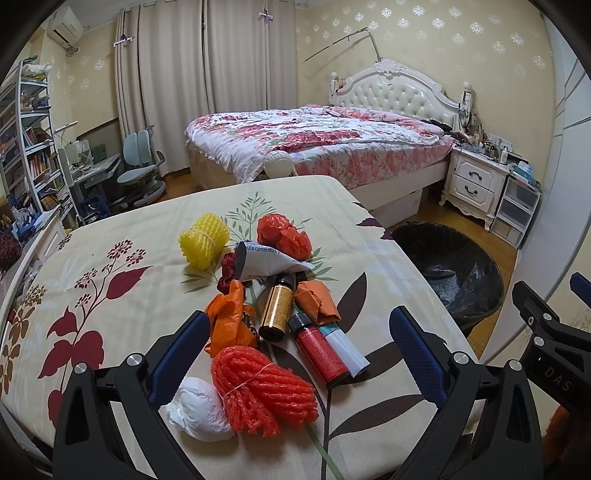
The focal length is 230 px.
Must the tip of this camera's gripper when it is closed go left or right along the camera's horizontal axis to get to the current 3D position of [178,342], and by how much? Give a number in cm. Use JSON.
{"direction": "left", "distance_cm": 4.9}

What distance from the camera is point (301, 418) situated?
0.378 feet

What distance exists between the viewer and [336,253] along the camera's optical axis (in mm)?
293

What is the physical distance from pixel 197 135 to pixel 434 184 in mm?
2063

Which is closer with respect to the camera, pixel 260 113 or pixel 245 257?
pixel 245 257

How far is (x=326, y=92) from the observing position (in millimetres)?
2724

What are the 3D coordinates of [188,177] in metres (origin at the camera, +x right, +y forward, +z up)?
(-1.352, 2.493, 0.878)

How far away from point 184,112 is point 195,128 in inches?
42.50

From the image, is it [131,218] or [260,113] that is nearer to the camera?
[131,218]

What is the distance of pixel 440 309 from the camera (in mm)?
219

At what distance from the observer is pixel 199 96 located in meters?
2.177

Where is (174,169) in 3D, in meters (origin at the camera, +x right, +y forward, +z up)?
(-1.599, 2.533, 1.032)

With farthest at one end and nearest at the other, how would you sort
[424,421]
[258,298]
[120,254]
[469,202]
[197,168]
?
[197,168], [469,202], [120,254], [258,298], [424,421]

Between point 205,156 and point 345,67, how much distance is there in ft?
8.177

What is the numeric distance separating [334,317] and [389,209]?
1300 millimetres

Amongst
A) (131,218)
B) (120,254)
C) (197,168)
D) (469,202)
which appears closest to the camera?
(120,254)

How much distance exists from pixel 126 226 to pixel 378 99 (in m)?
2.715

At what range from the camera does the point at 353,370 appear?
15.9 centimetres

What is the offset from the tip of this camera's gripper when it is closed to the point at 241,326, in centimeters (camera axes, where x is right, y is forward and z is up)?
(-4.6, 4.8, -3.1)

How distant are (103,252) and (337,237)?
0.423 meters

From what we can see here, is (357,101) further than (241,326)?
Yes

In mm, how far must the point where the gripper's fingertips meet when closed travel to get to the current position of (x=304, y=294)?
83

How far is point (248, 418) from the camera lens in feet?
0.354

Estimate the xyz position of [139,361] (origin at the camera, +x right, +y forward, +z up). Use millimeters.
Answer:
(-58, 61, -42)

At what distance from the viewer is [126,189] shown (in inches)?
83.77

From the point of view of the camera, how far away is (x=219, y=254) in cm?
29.2

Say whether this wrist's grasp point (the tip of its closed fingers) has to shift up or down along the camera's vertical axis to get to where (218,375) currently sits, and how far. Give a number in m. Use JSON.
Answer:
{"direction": "down", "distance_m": 0.049}
